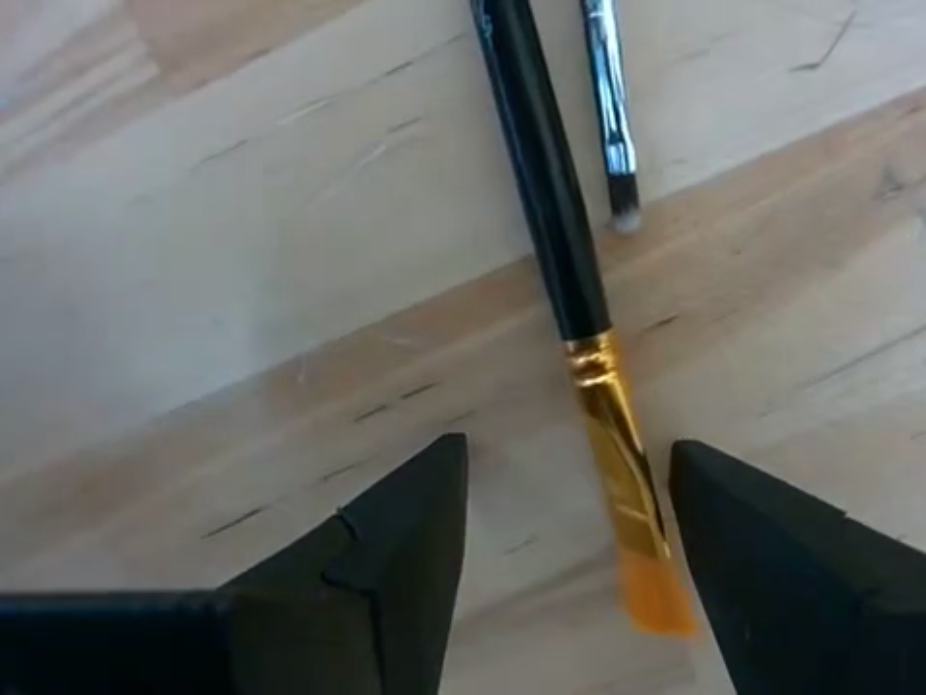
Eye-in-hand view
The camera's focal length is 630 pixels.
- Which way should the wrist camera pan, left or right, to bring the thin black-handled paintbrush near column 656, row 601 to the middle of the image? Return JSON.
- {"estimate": "right"}
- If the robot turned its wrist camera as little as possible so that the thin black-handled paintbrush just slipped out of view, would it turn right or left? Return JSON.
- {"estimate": "left"}
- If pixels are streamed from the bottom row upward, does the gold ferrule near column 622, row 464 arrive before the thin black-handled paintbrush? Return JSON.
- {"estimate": "no"}
